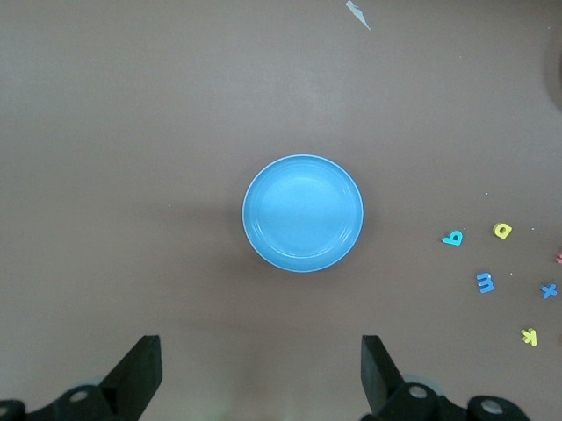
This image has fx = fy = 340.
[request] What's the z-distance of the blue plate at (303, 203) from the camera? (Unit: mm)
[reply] 568
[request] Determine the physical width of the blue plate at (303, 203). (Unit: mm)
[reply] 196
